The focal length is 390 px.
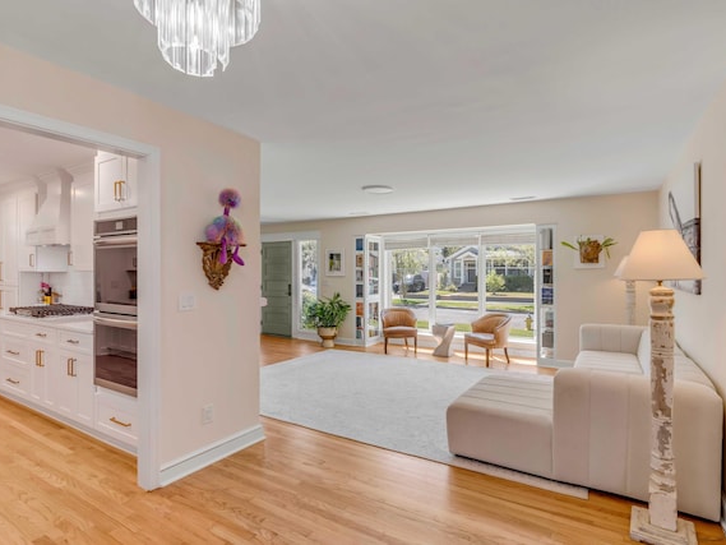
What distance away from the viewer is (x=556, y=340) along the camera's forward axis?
5505 millimetres

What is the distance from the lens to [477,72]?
80.1 inches

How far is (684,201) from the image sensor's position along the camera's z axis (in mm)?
3118

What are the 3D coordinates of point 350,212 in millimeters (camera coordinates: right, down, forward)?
(-212, -1027, 6781)

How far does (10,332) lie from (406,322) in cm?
512

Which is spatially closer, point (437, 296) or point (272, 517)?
point (272, 517)

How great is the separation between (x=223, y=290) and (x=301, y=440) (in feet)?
4.47

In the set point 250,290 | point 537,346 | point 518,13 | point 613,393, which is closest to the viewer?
point 518,13

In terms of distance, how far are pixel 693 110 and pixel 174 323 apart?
3.63m

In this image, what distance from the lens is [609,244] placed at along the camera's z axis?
5101mm

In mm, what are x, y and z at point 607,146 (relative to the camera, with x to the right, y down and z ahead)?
(2029, -1045, 3199)

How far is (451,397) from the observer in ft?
13.9

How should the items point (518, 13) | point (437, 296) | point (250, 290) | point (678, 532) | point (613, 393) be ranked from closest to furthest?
point (518, 13) → point (678, 532) → point (613, 393) → point (250, 290) → point (437, 296)

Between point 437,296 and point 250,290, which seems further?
point 437,296

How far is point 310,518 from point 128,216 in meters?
2.32

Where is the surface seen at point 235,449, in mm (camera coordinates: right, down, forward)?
(-951, 1327, 2990)

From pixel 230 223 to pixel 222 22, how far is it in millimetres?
1702

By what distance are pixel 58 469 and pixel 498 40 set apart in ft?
12.2

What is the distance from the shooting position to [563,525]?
207cm

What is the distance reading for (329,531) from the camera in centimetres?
206

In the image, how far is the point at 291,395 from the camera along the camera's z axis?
439 centimetres

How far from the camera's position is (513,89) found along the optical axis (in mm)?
2229

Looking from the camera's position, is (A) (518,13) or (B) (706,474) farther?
(B) (706,474)
